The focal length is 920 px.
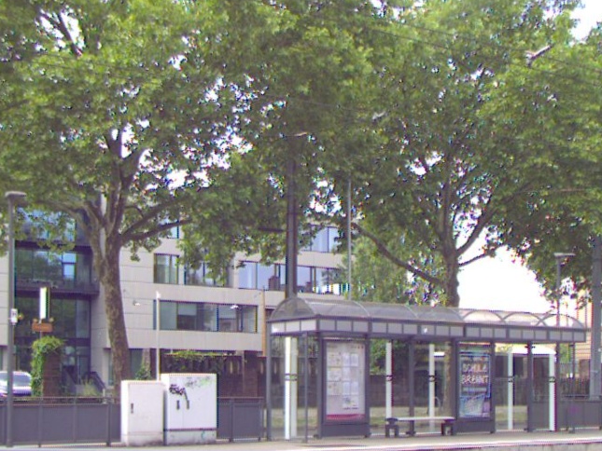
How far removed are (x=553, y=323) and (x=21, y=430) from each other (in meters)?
13.0

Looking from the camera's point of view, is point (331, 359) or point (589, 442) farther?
point (331, 359)

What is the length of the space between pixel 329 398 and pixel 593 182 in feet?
44.2

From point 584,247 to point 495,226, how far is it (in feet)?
20.1

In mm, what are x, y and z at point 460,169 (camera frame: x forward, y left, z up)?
(39303, -6476, 2145)

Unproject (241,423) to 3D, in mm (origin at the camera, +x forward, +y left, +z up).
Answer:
(19488, 1291, -4106)

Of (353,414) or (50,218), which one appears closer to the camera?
(353,414)

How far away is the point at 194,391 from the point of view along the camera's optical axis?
60.6 feet

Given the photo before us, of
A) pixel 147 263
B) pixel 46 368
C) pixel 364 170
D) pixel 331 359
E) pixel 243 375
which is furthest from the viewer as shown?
pixel 147 263

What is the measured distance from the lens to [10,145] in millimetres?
22789

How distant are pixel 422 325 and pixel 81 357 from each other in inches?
2382

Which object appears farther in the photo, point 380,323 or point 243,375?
point 243,375

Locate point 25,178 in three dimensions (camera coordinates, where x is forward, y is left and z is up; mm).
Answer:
(26974, 8164, 1334)

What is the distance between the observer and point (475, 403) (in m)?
23.5

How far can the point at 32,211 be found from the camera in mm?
35543

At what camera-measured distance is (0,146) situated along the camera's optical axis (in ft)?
86.0

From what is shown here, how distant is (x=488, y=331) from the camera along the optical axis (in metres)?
21.6

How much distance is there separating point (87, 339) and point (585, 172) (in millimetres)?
53803

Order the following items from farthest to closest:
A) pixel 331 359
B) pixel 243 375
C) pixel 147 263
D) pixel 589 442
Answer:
1. pixel 147 263
2. pixel 243 375
3. pixel 331 359
4. pixel 589 442

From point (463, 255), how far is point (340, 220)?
626cm

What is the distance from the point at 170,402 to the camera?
18135mm

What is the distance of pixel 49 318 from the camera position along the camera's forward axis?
36817mm

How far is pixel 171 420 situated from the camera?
18064 mm
